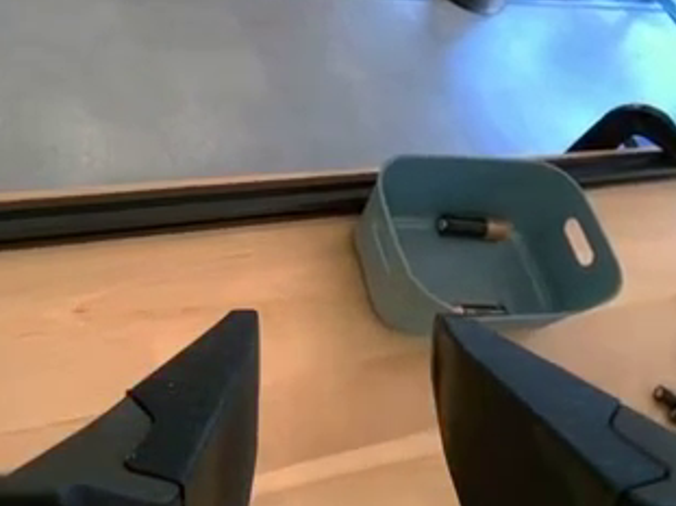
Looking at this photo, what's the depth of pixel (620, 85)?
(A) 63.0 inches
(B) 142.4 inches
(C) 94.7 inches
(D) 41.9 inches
C
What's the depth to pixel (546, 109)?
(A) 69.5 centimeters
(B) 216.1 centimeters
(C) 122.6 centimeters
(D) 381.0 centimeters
B
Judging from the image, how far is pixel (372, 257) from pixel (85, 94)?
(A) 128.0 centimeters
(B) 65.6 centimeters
A
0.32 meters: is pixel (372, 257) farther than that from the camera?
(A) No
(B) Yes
B
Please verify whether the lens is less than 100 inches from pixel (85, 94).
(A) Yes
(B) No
A
